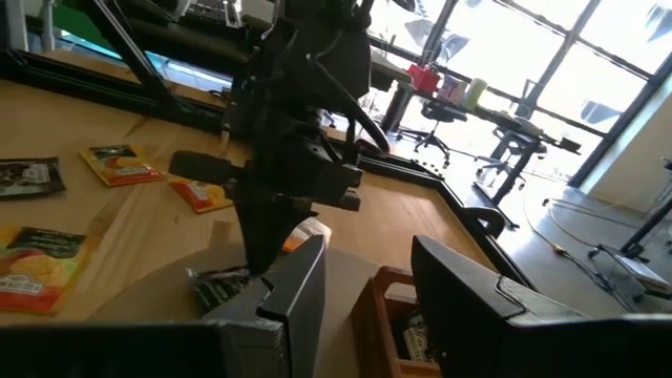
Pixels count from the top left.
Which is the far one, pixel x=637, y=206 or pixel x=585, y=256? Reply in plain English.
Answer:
From the camera's viewpoint, the farther of pixel x=637, y=206 and pixel x=585, y=256 is pixel x=637, y=206.
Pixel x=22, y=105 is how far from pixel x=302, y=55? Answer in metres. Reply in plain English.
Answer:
Measured point to point, pixel x=302, y=55 and pixel x=22, y=105 are 0.41 m apart.
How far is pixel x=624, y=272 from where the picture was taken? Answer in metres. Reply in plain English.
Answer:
Looking through the camera, pixel x=624, y=272 is about 2.82 m away.
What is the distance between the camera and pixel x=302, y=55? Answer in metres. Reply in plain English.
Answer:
The distance from the camera to pixel x=302, y=55 is 0.23 m.
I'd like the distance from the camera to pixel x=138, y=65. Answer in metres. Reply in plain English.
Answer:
Pixel x=138, y=65 is at a depth of 0.47 m.
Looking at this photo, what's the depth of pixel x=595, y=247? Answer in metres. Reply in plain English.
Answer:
The z-distance from the camera to pixel x=595, y=247 is 3.14 m.
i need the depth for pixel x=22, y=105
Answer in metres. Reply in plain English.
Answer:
The distance from the camera to pixel x=22, y=105 is 0.42 m.
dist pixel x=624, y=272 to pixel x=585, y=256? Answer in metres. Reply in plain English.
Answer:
The direct distance between pixel x=624, y=272 and pixel x=585, y=256 works out to 0.29 m.
